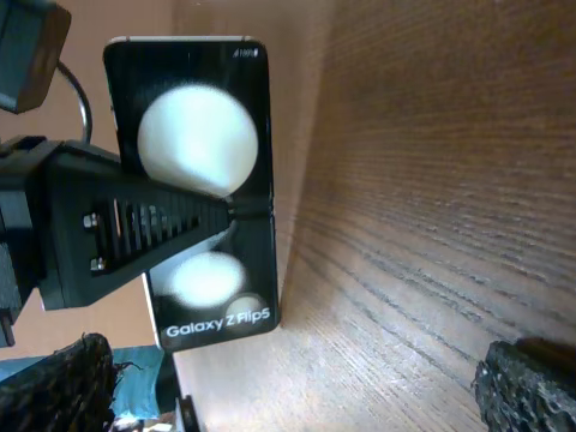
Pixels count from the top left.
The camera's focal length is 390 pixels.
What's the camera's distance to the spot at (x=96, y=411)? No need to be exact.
0.09 m.
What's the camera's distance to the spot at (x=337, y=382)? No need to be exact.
0.17 m.
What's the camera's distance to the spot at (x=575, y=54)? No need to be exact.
0.08 m.
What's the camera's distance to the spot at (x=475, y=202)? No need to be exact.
0.10 m.
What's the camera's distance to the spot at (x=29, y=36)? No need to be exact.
0.14 m.
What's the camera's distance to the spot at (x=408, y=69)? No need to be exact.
0.13 m.
